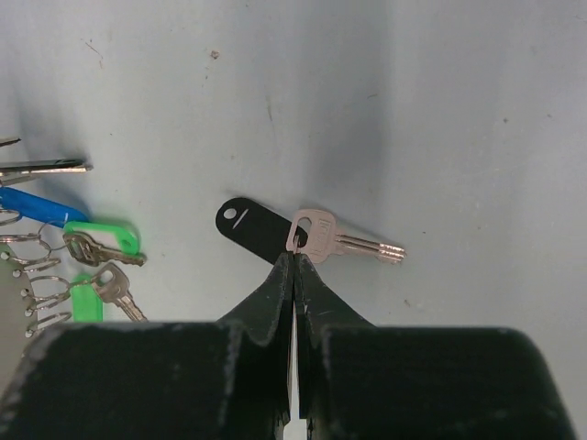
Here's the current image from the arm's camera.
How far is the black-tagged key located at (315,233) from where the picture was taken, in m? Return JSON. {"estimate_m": 0.168}
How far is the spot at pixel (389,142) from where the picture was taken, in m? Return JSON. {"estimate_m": 0.153}
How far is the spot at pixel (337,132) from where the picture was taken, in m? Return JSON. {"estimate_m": 0.158}
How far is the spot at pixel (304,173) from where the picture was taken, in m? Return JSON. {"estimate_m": 0.167}
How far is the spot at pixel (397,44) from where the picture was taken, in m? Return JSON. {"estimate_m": 0.142}
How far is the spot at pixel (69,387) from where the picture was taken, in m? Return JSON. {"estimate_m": 0.031}
